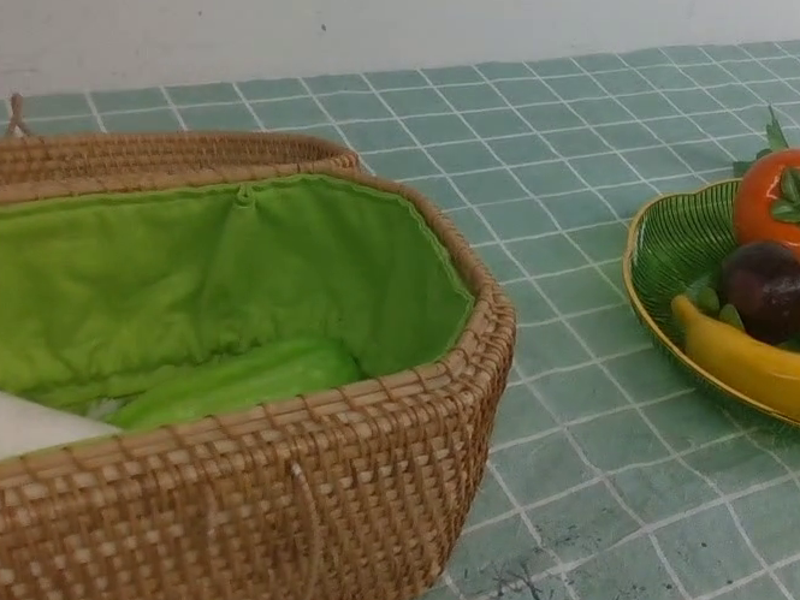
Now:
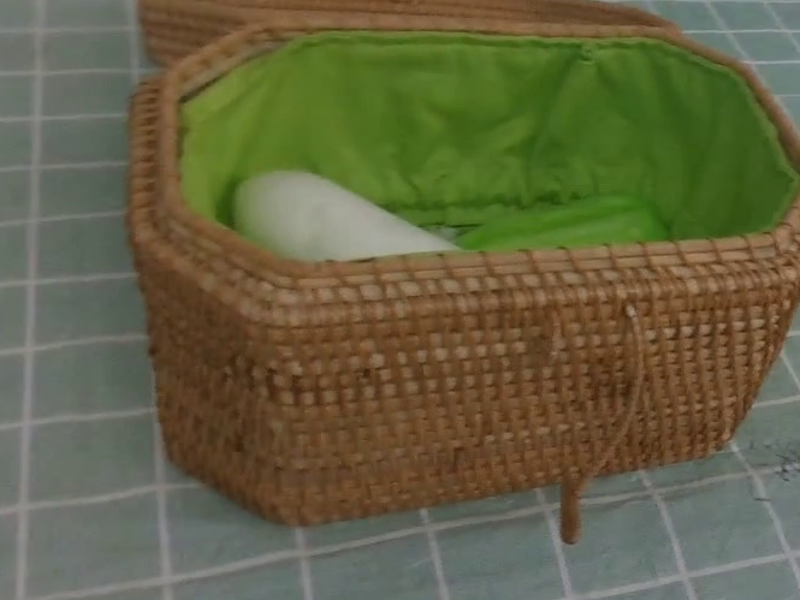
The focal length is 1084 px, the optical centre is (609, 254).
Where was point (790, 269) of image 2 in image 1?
[467, 394]
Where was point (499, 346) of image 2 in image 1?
[152, 534]
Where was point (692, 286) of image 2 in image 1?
[362, 431]
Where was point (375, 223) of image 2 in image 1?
[9, 414]
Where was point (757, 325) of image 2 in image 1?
[442, 455]
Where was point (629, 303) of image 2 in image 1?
[294, 461]
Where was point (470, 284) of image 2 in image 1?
[107, 473]
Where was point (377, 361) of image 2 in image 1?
[5, 577]
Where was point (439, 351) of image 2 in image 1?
[80, 553]
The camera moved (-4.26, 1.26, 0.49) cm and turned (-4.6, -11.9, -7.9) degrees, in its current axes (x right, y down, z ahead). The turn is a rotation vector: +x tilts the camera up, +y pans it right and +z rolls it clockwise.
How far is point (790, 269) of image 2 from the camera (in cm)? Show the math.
In image 1: (467, 394)
Lens distortion: small
Corrected for the turn = (467, 394) rotated by (4.6, 11.9, 7.9) degrees = (681, 300)
Parallax in x = 681 − 790 = -109 px
Pixels from centre = 681 − 609 = 72 px
Depth = (focal length × move right − pixels from centre × move ahead) / parallax = (1084 × (-4.26) − 72 × 0.49) / (-109) = (-4617.84 − 35.28) / (-109) = -4653.12 / (-109) = 42.7 cm
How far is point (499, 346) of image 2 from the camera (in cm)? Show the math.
In image 1: (152, 534)
Lens distortion: small
Corrected for the turn = (152, 534) rotated by (4.6, 11.9, 7.9) degrees = (378, 383)
Parallax in x = 378 − 499 = -121 px
Pixels from centre = 378 − 609 = -231 px
Depth = (focal length × move right − pixels from centre × move ahead) / parallax = (1084 × (-4.26) − (-231) × 0.49) / (-121) = (-4617.84 − (-113.19)) / (-121) = -4504.65 / (-121) = 37.2 cm
